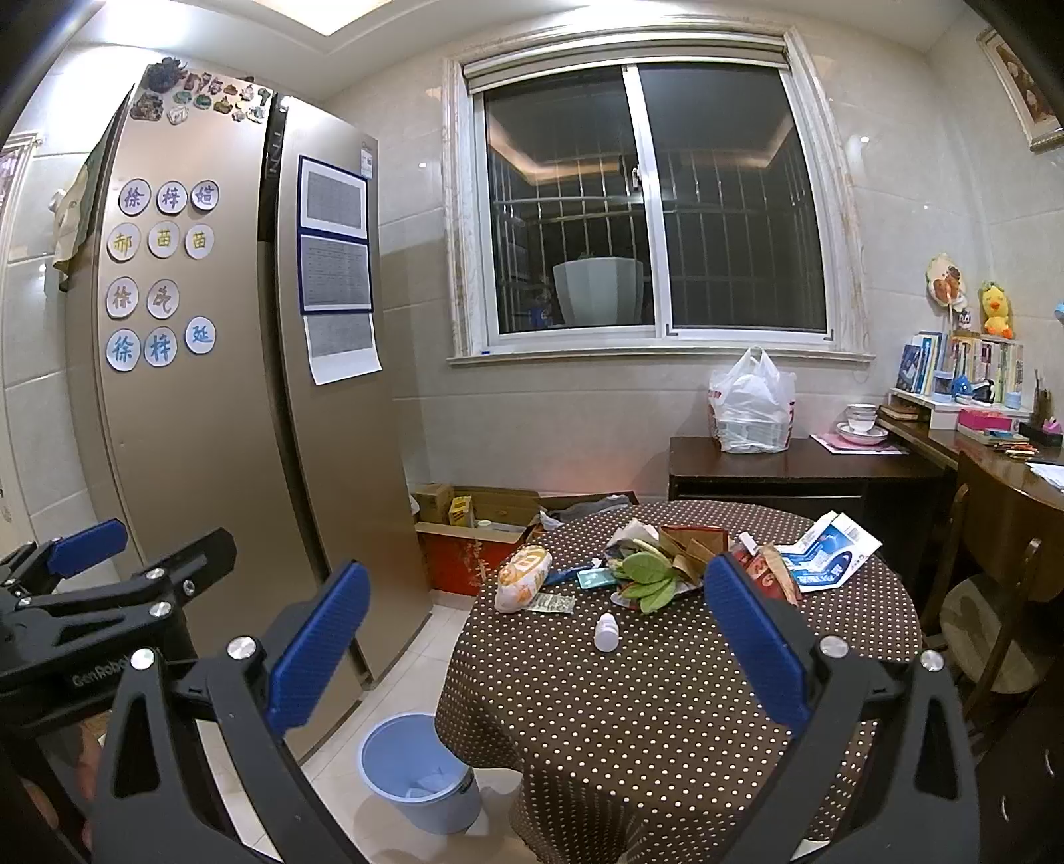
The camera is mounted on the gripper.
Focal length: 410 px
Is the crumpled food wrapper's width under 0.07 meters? yes
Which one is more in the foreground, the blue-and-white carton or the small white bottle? small white bottle
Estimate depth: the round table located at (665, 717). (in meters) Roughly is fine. 0.27
